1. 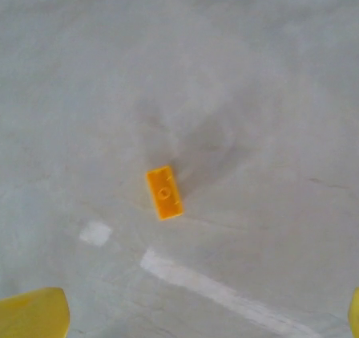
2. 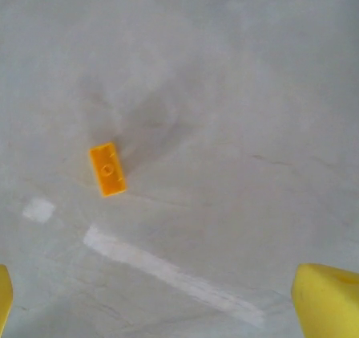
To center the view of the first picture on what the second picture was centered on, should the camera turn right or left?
right
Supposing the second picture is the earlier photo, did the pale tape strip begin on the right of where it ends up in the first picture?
no
